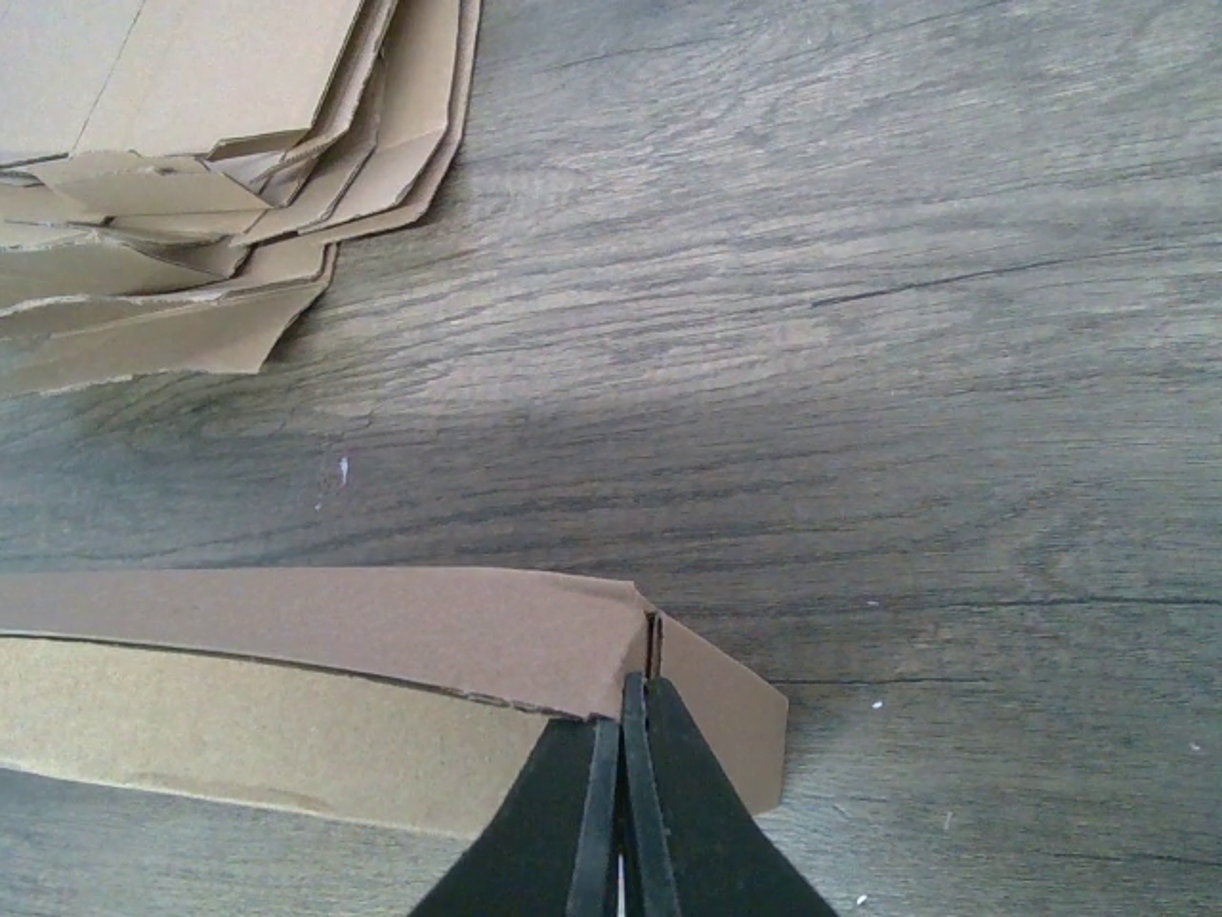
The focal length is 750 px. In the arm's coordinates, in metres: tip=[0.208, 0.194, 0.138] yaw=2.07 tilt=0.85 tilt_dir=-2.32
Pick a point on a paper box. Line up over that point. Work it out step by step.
Paper box: at (375, 696)
Spot straight below the gripper: (731, 730)
Gap right in the picture: about -0.040 m
Gap up in the picture: about 0.005 m
Picture right, in the arm's axes = (cos(yaw), sin(yaw)) = (cos(2.07), sin(2.07)) = (-0.479, 0.878)
Picture up, in the arm's axes = (-sin(yaw), cos(yaw)) = (-0.878, -0.479)
Move = gap right * picture right + gap up * picture up = -0.040 * (-0.479, 0.878) + 0.005 * (-0.878, -0.479) = (0.015, -0.038) m
New position = tip + move = (0.208, 0.194) + (0.015, -0.038) = (0.223, 0.156) m
Distance to move = sqrt(0.015^2 + (-0.038)^2) = 0.041 m
Lined up before moving (within 0.02 m)? 0.041 >= 0.02, so no
